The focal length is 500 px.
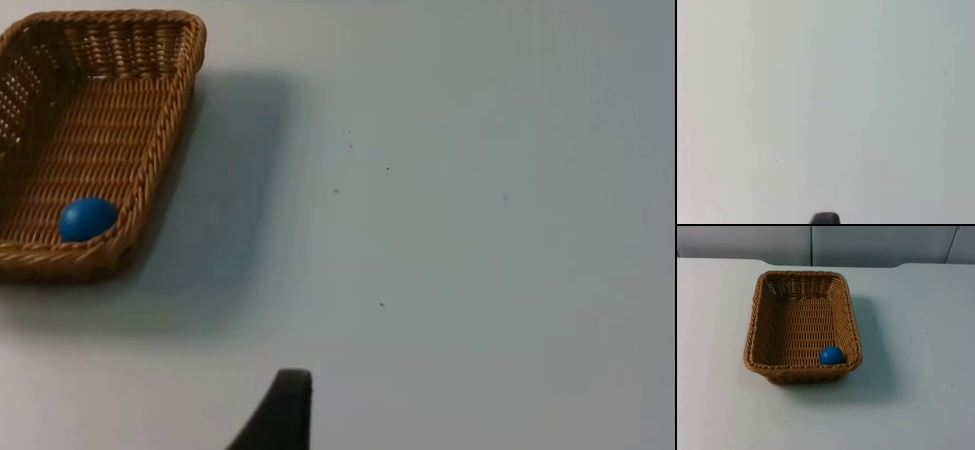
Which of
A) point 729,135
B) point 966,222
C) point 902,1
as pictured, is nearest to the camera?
point 966,222

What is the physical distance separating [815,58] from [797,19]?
74 millimetres

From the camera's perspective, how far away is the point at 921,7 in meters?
0.609

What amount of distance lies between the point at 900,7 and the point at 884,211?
28.4 centimetres

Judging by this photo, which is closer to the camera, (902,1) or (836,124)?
(836,124)

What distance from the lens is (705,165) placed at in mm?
476

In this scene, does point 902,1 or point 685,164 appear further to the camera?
point 902,1

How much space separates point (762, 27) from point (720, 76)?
0.089 meters

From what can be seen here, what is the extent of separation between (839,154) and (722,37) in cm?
22.1

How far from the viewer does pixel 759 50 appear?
1.901 ft

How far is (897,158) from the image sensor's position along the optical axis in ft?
1.525

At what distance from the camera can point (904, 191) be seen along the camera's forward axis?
442 mm

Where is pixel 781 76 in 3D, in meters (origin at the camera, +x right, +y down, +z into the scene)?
(-0.048, -0.038, 0.548)

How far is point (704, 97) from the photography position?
53.4 centimetres

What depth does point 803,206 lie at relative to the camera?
1.446ft

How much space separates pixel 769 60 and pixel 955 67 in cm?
20.4

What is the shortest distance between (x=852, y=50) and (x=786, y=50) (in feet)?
0.242

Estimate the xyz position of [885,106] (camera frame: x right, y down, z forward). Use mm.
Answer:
(60, -5, 508)

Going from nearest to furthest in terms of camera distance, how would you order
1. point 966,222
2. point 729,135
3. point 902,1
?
point 966,222
point 729,135
point 902,1

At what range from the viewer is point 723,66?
0.564m

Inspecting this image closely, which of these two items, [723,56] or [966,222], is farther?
[723,56]

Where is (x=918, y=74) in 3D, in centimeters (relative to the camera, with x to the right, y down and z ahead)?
(9.9, -4.0, 53.4)

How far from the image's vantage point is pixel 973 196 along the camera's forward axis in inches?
17.03
